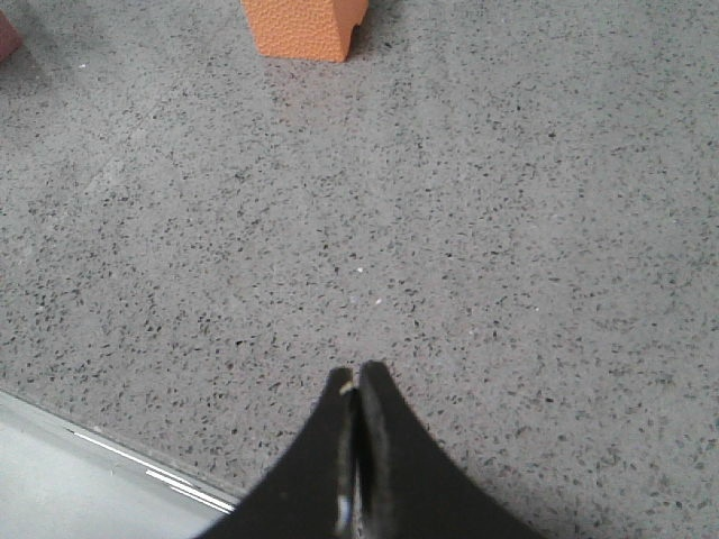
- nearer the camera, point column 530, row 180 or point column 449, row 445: Point column 449, row 445
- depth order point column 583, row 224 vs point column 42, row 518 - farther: Point column 583, row 224
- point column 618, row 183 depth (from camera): 269 millimeters
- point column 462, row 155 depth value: 293 millimeters
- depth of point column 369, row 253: 265 millimeters
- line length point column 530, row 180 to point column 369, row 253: 90 millimeters
